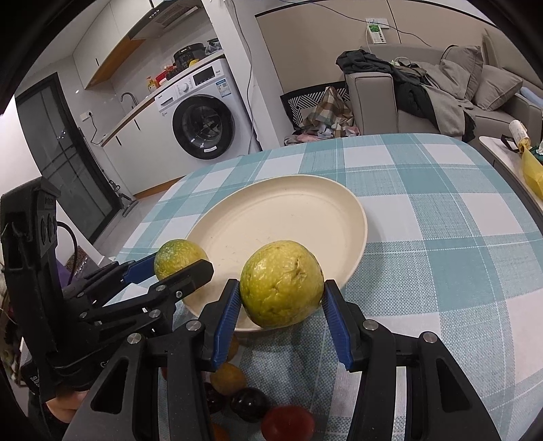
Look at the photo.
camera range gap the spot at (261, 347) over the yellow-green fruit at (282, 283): 48mm
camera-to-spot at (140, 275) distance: 157mm
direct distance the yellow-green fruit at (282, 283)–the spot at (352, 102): 1230mm
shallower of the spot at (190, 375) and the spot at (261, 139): The spot at (190, 375)
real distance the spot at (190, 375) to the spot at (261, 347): 111mm
